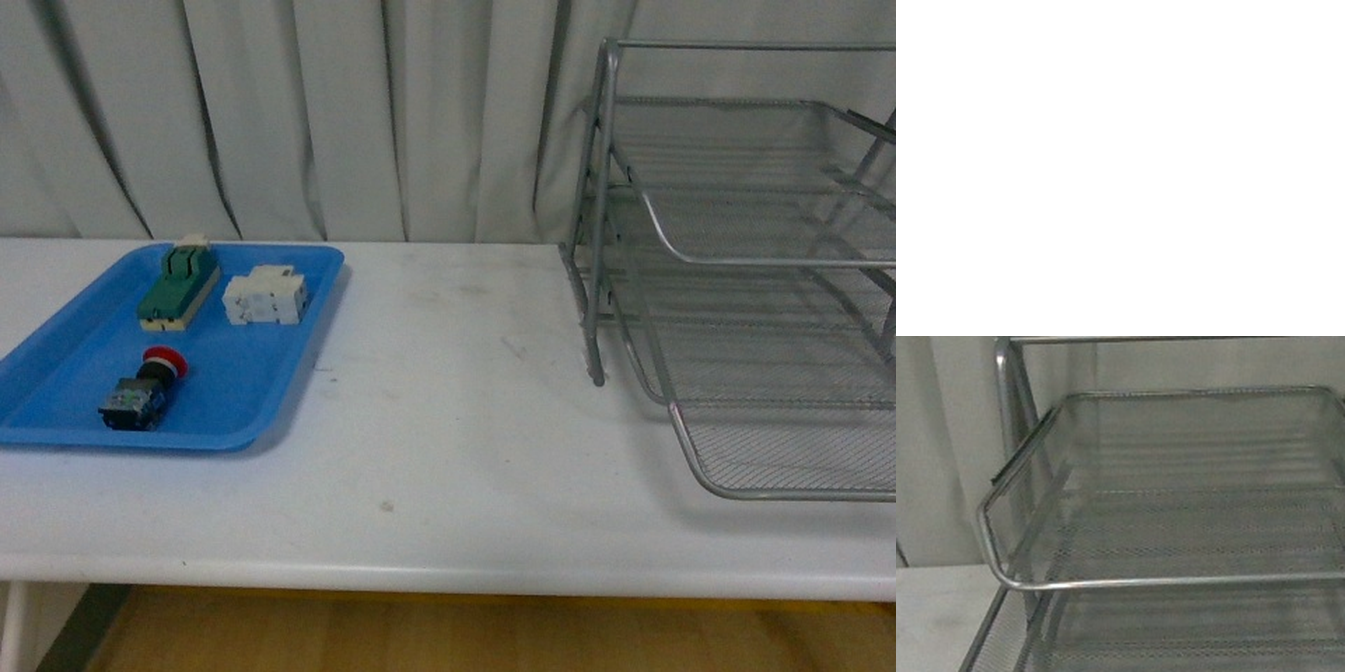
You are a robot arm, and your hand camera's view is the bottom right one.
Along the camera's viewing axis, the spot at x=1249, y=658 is 55.4 centimetres out.
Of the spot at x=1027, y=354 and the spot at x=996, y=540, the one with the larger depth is the spot at x=1027, y=354.
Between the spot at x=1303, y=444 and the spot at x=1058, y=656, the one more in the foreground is the spot at x=1058, y=656.
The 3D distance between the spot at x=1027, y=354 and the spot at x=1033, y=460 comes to 14.3 centimetres.
